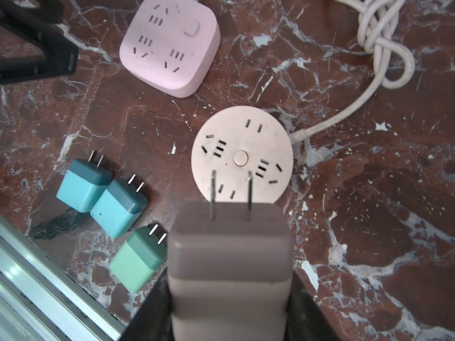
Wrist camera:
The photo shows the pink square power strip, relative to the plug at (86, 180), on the right.
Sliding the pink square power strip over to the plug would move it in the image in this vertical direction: down.
